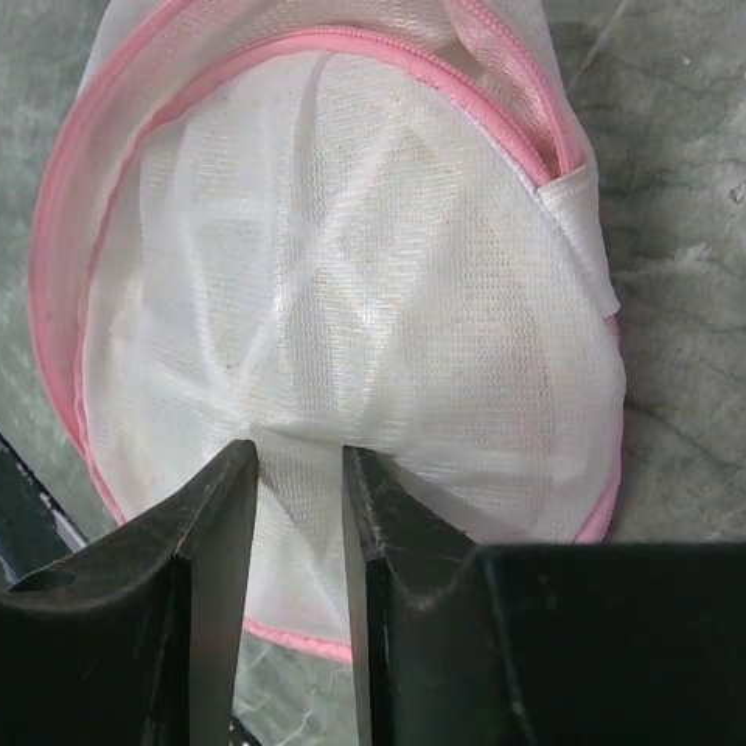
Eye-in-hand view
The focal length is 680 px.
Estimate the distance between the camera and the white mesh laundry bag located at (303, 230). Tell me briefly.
Roughly 13.3 cm.
